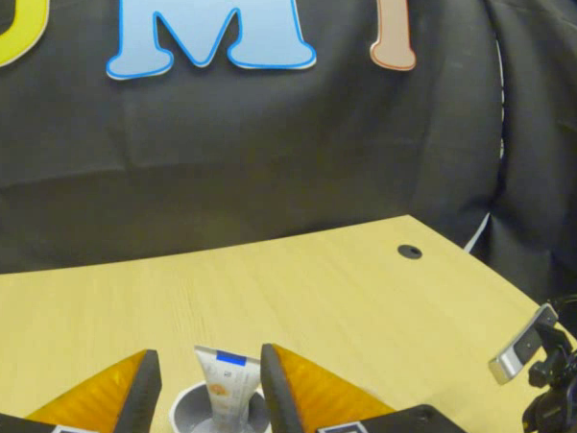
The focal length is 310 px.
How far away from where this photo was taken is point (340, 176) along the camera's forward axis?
0.694 meters

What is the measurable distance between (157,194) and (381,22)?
657 millimetres

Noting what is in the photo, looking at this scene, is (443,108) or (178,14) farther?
(443,108)

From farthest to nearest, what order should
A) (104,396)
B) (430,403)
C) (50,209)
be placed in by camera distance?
(50,209)
(430,403)
(104,396)

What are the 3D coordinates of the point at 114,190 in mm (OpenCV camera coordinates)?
(-325, -59, 513)

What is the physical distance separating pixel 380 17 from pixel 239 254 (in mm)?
669

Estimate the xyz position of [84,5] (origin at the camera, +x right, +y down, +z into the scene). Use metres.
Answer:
(-0.324, -0.450, 0.336)

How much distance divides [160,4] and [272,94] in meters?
0.296

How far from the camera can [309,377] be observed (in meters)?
0.114

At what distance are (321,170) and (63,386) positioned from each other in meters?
0.642

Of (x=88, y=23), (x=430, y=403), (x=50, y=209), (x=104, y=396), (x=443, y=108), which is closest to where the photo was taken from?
(x=104, y=396)

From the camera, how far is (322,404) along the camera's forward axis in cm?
9.3

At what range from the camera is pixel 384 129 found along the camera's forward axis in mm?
682

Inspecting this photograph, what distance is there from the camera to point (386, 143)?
700 millimetres

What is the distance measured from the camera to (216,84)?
20.09 inches

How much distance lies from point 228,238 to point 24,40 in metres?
0.645

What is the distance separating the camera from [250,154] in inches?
23.39

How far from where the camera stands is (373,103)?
640 mm

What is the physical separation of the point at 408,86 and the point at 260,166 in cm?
43.1

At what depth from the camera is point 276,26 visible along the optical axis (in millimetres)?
494

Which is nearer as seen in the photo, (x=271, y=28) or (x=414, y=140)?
(x=271, y=28)

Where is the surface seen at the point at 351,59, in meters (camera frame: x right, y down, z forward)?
(0.156, -0.371, 0.567)

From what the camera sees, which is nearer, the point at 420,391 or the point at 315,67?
the point at 420,391
